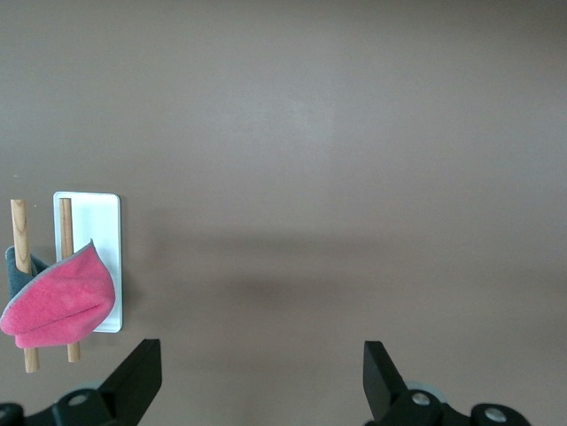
Operator: Need the left-right offset of the towel located at (x=58, y=303) wrt the fingertips. Use millimeters. Write numbers in words.
Robot: Two hundred ninety-two millimetres to the left.
Operator: How much reach is still needed along the approach axis to get level with the towel located at (x=58, y=303), in millimeters? Write numbers in words.
Robot: Two hundred eighty millimetres.
